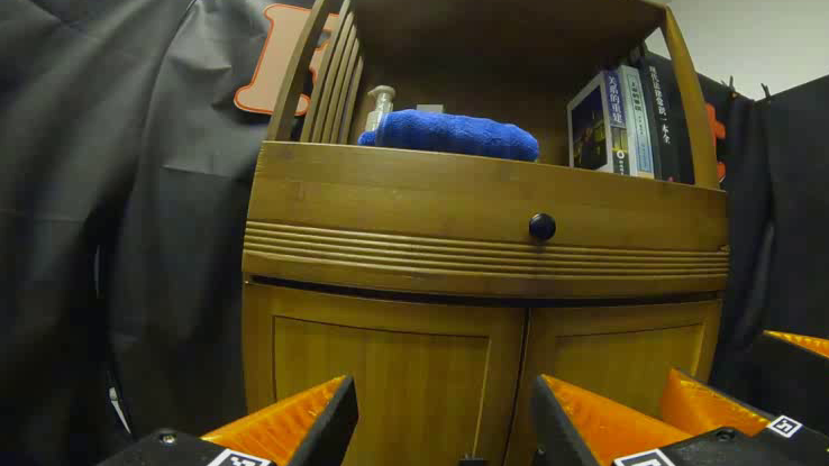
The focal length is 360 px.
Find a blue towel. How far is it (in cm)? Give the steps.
Position in the image: (419, 131)
Endpoints: (378, 126), (536, 142)
Apparent size = √((536 - 378)² + (142 - 126)²) = 159 px
Actual size ≈ 17.5 cm
Distance from the camera = focal length × actual size / apparent size = 360 × 17.5 / 159 = 39.6 cm
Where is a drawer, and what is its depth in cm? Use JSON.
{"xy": [374, 218], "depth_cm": 31.1}
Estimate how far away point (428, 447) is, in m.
0.293
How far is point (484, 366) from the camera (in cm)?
30.9
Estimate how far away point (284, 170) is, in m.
0.313
